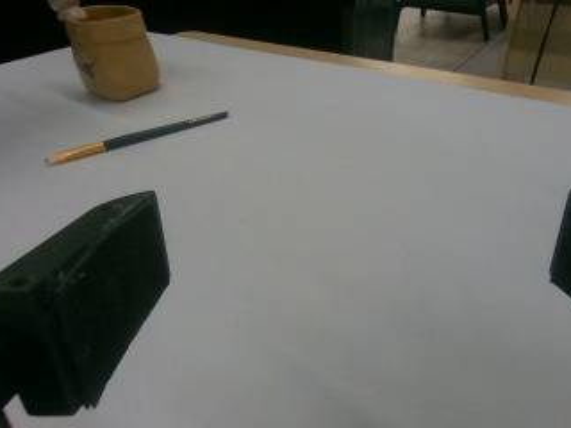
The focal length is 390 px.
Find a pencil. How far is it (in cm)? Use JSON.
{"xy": [63, 156], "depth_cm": 30.4}
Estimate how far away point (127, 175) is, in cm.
28.9
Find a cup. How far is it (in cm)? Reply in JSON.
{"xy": [113, 49], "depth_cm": 37.1}
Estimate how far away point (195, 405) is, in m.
0.152
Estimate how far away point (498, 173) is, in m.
0.276
